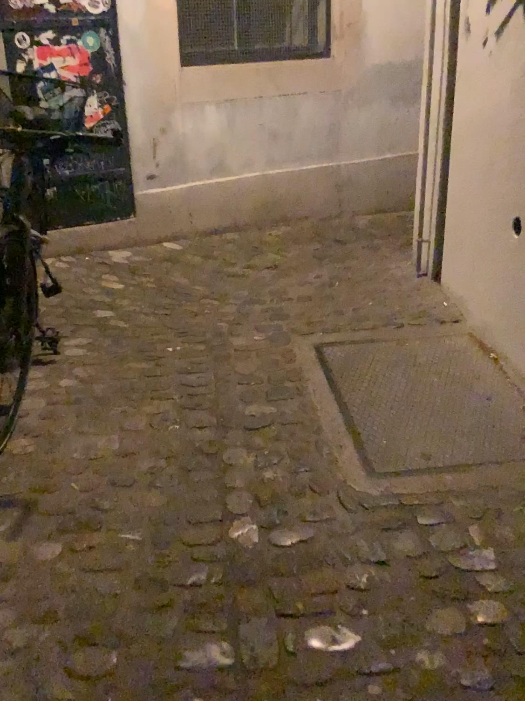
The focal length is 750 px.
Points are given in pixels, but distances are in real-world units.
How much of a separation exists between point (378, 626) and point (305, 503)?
46cm

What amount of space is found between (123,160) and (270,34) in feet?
4.00

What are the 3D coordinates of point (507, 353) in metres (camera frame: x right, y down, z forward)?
(0.90, 0.01, 2.76)

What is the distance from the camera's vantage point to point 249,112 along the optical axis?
4302 mm

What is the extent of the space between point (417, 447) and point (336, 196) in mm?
2746

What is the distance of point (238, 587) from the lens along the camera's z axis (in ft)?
5.98

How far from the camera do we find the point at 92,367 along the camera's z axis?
281 cm

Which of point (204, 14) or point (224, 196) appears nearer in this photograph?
point (204, 14)

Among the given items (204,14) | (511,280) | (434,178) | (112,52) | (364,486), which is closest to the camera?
(364,486)

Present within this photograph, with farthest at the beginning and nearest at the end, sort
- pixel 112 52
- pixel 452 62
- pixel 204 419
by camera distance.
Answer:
pixel 112 52 > pixel 452 62 > pixel 204 419

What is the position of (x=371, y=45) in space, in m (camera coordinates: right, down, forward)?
(0.68, -1.90, 4.59)

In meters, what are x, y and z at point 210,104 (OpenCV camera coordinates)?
(-0.29, -1.39, 4.16)

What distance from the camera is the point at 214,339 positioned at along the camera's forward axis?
3.06 m

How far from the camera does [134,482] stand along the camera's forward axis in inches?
86.3

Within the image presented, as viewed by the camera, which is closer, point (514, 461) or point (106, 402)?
point (514, 461)

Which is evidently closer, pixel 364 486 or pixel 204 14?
pixel 364 486

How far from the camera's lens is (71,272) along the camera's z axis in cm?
371

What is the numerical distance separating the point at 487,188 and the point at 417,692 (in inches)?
75.1

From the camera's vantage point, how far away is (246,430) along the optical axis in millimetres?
2450

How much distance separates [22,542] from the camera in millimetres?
1930

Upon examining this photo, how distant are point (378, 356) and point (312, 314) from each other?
1.67 ft

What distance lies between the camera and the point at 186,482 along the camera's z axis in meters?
2.20

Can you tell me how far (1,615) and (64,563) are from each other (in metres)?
0.20
